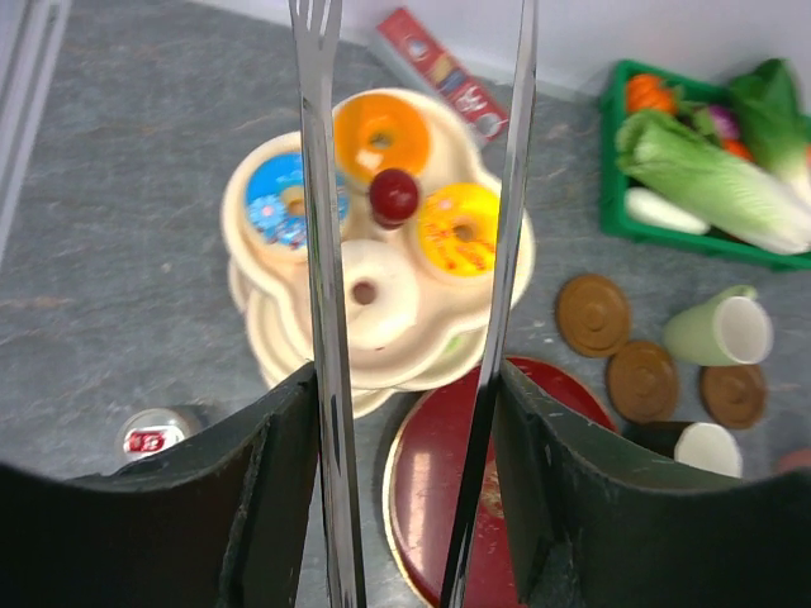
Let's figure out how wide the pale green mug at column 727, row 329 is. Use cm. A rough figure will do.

Looks like 8 cm.

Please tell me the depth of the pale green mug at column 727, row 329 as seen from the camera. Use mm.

Roughly 629 mm.

